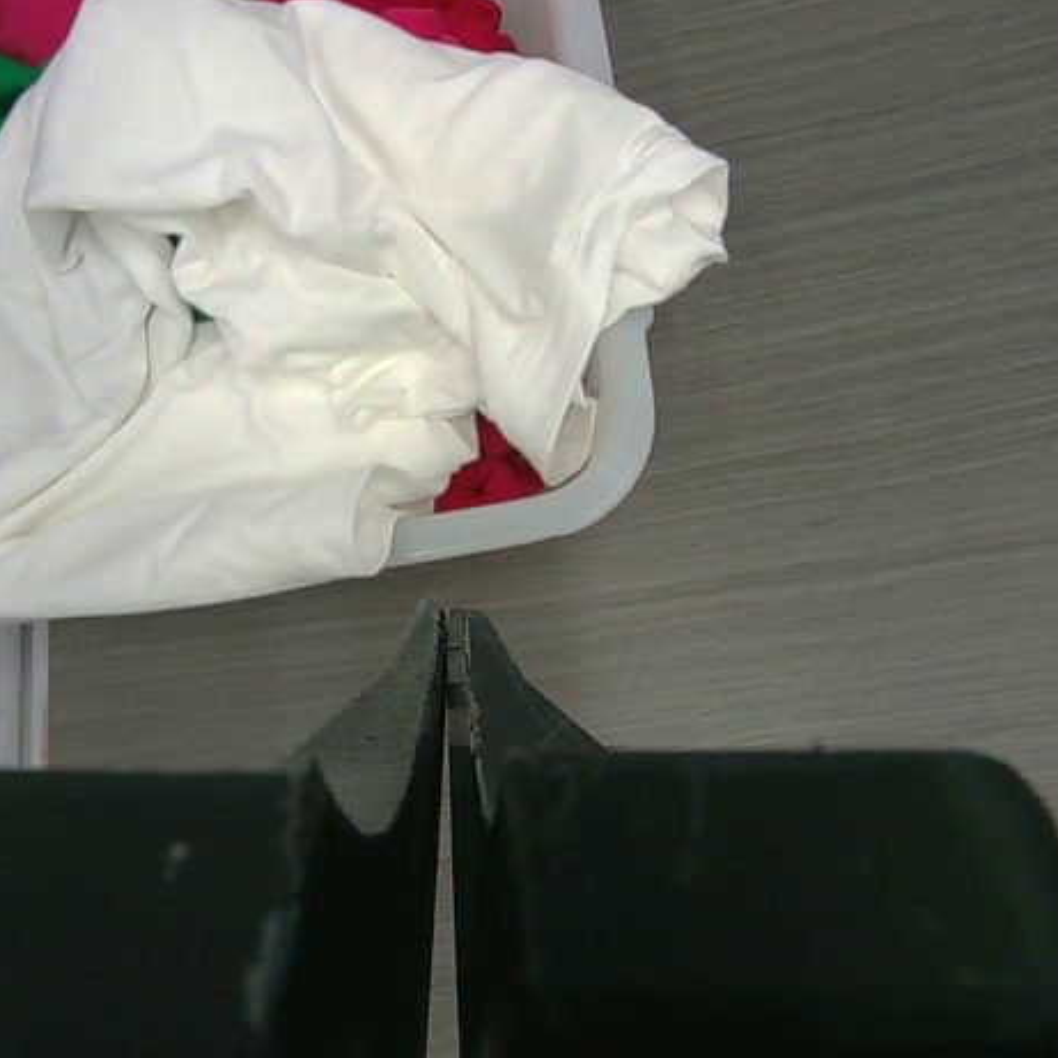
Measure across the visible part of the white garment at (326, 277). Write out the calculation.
Physical size ≈ 19.2 cm
Edges: (213, 600), (411, 37)
Size in the image = √((411 - 213)² + (600 - 37)²) = 597 px
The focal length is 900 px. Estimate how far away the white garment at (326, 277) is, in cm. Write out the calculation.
Distance = focal length · physical size / size in the image = 900 · 19.2 / 597 = 28.9 cm
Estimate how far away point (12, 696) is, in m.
0.429
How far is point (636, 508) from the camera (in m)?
0.369
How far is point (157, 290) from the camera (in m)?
0.297
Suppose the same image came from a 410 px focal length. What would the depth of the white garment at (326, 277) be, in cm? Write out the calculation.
Distance = focal length · physical size / size in the image = 410 · 19.2 / 597 = 13.2 cm
